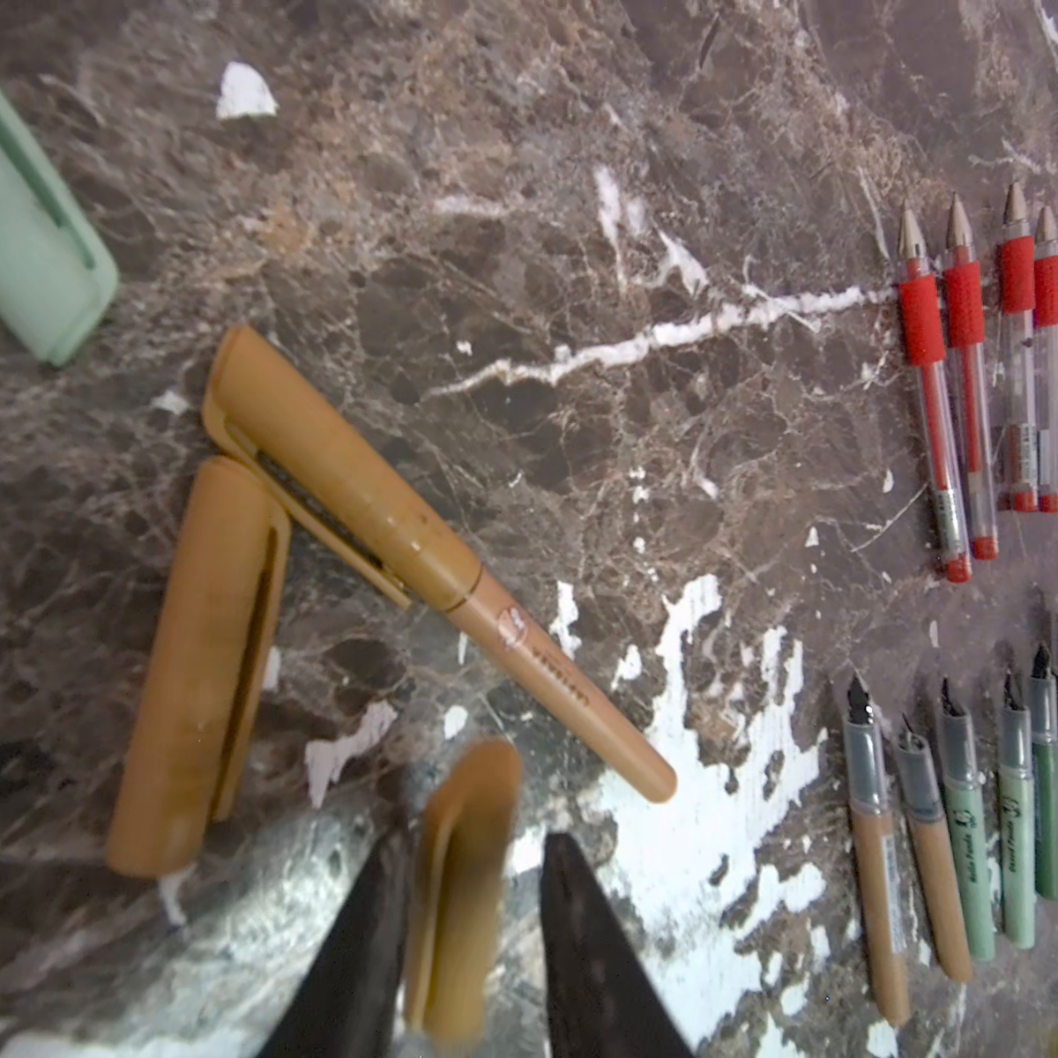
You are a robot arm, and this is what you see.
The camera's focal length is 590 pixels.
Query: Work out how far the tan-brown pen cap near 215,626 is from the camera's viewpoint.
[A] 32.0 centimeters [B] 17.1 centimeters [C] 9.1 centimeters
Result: C
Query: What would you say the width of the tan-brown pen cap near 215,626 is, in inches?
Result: 0.7 inches
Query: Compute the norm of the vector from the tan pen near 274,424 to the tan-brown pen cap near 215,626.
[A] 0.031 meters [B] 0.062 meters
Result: A
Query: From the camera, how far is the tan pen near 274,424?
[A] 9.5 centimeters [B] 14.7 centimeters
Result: A
